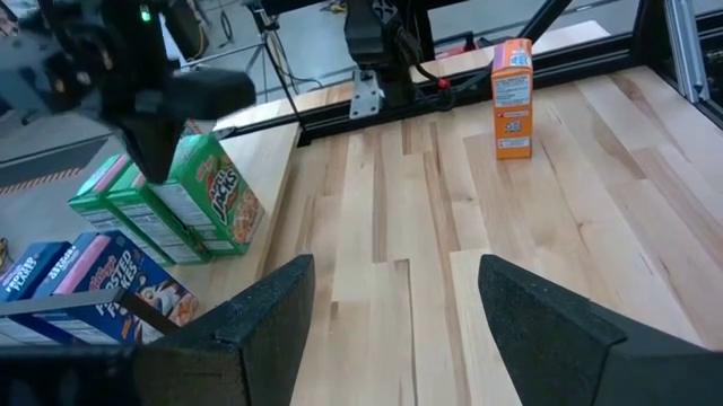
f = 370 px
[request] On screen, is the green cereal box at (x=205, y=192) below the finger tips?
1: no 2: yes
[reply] 1
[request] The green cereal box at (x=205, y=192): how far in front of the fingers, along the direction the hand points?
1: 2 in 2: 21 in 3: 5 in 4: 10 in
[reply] 4
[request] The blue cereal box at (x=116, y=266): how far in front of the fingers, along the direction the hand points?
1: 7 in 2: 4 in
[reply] 1
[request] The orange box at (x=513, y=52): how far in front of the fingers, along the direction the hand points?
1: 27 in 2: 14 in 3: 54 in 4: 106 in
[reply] 2
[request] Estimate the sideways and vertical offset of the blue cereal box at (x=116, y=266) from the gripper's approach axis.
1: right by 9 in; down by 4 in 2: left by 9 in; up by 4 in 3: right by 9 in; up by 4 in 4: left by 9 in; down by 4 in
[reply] 4
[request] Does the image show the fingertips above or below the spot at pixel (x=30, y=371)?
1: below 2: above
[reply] 2
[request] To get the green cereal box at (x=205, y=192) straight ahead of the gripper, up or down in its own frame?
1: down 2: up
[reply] 1
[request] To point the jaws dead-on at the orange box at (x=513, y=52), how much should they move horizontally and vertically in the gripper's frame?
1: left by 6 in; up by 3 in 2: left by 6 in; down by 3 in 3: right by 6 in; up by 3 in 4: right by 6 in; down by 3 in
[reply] 3
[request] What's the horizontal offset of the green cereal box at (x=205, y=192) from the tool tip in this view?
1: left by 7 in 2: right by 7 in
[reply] 1
